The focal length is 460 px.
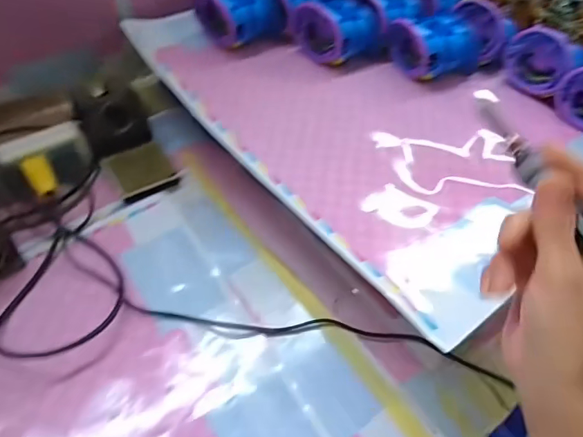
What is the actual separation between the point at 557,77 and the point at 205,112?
41.8cm

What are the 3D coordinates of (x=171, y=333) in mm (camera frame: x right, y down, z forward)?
(-111, 106, 429)

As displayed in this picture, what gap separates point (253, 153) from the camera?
48.5 cm

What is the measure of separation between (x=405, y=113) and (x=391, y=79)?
0.071m

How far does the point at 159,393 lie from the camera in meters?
0.396

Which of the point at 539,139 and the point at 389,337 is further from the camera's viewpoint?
the point at 539,139

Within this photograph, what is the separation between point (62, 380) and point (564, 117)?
592 mm

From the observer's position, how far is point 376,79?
572mm

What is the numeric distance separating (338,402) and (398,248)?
14.4 cm

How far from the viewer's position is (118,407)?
15.16 inches

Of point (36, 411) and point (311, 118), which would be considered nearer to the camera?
point (36, 411)

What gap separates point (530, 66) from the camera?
56.5 centimetres

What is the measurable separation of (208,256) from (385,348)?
0.662ft

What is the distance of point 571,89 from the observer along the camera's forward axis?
0.523 m

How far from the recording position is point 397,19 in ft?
1.881

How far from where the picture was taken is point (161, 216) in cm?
51.7

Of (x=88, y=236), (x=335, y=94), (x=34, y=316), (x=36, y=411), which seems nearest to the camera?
(x=36, y=411)

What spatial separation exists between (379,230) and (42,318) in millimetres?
320

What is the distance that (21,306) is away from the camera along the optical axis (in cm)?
43.6

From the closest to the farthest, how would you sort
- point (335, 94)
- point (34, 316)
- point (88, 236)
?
point (34, 316)
point (88, 236)
point (335, 94)

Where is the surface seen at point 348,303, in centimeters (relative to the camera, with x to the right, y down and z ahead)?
(5.7, 8.3, 45.0)

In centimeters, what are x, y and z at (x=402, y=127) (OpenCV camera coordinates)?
(12.5, -10.2, 51.1)
